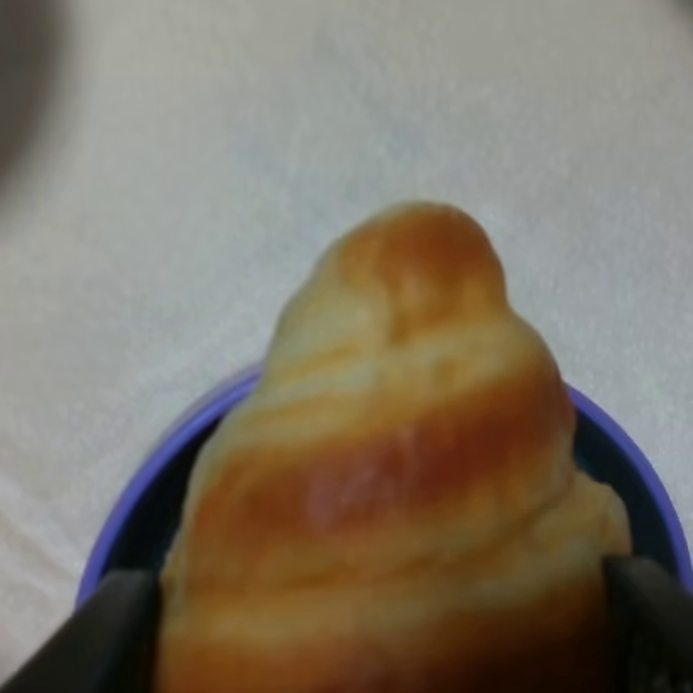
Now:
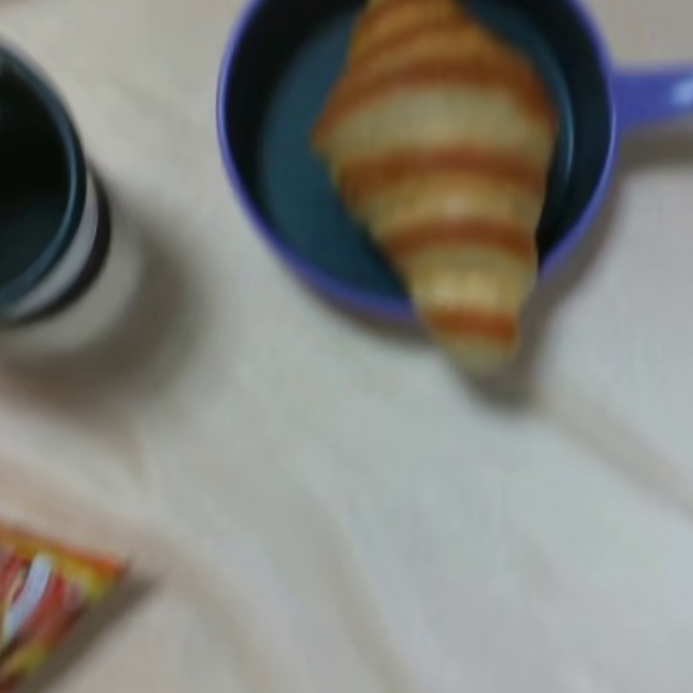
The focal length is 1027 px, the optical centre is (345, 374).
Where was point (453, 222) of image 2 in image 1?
out of view
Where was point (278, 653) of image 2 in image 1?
out of view
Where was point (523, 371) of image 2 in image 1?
out of view
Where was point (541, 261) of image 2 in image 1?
out of view
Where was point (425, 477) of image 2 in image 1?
out of view
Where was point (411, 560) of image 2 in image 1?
out of view
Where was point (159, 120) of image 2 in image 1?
[12, 495]
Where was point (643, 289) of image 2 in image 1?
out of view
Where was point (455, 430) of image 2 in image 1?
out of view
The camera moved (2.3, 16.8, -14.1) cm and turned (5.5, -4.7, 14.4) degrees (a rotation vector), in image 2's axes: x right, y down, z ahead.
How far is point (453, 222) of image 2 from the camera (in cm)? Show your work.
In image 1: out of view, so can't triangulate
Estimated depth ≈ 33.6 cm
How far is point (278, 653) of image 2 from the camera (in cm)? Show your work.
In image 1: out of view, so can't triangulate
Estimated depth ≈ 40.0 cm
